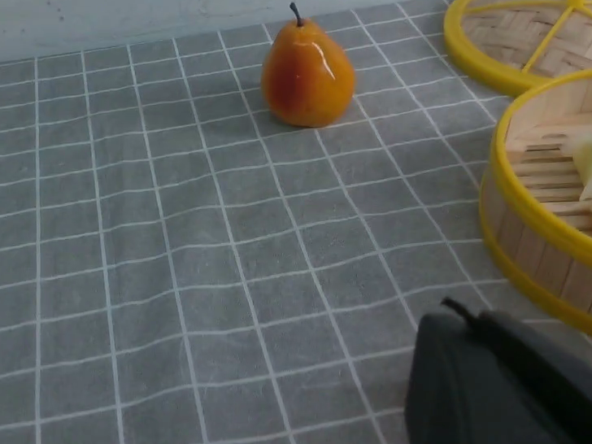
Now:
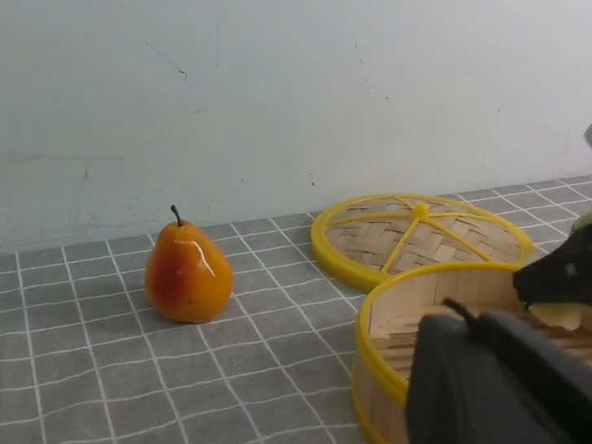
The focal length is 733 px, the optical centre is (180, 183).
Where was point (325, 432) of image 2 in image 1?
[447, 247]
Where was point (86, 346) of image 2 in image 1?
[202, 148]
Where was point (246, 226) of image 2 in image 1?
[370, 13]
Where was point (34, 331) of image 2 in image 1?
[151, 131]
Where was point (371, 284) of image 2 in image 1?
[509, 85]
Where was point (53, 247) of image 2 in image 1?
[164, 39]
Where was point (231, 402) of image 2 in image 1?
[349, 212]
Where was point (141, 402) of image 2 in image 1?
[259, 209]
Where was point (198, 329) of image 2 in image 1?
[316, 134]
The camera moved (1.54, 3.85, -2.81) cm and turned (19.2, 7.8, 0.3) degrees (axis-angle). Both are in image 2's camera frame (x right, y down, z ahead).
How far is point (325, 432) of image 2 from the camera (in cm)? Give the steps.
Same point in image 1: (447, 247)
Lens distortion: small
Without the rotation = (447, 247) rotated by (-19.2, -7.8, -0.3) degrees = (357, 503)
Parallax in y = 503 - 432 = 71 px
Pixels from centre = 503 - 183 = 320 px
Depth = (focal length · move down - pixels from centre · move ahead) / parallax = (733 · 3.85 - 320 · (-2.81)) / 71 = (2822.05 - (-899.2)) / 71 = 3721.25 / 71 = 52.4 cm
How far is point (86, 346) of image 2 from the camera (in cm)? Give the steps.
Same point in image 1: (202, 148)
Lens distortion: small
Without the rotation = (202, 148) rotated by (-19.2, -7.8, -0.3) degrees = (100, 401)
Parallax in y = 401 - 346 = 55 px
Pixels from centre = 401 - 183 = 218 px
Depth = (focal length · move down - pixels from centre · move ahead) / parallax = (733 · 3.85 - 218 · (-2.81)) / 55 = (2822.05 - (-612.58)) / 55 = 3434.63 / 55 = 62.4 cm
